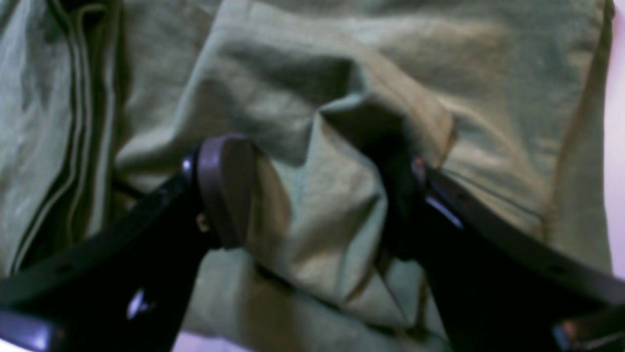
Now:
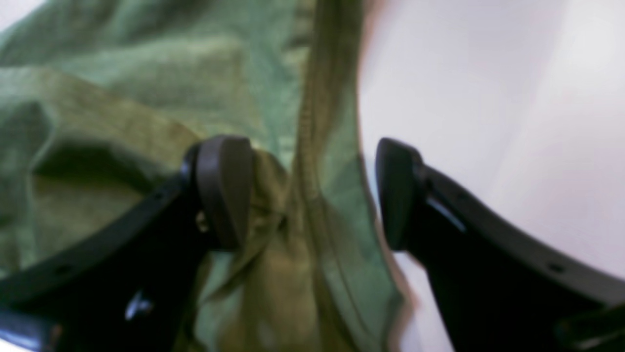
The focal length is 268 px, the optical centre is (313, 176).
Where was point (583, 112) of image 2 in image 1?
out of view
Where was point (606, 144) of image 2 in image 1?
out of view
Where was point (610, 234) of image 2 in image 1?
out of view
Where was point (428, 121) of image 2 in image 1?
out of view
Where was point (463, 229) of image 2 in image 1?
on the gripper
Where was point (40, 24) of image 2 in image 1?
out of view
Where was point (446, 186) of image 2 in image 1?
on the gripper
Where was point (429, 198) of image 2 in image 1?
on the gripper
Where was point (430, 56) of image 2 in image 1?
out of view
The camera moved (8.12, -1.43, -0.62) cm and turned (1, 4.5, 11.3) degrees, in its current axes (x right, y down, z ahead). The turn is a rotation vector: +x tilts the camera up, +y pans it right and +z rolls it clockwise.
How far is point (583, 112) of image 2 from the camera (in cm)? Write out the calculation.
Match in image 1: out of view, so can't triangulate
Depth ~ 11.3 cm
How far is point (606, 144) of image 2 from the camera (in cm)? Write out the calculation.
Match in image 1: out of view, so can't triangulate
Depth ~ 11.1 cm
